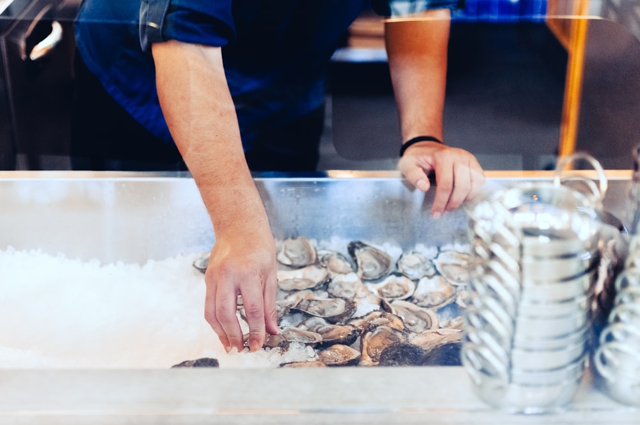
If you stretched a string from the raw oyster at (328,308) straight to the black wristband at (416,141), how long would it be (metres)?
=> 0.30 m
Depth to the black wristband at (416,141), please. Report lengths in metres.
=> 1.14 m
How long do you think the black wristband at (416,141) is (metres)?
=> 0.06 m
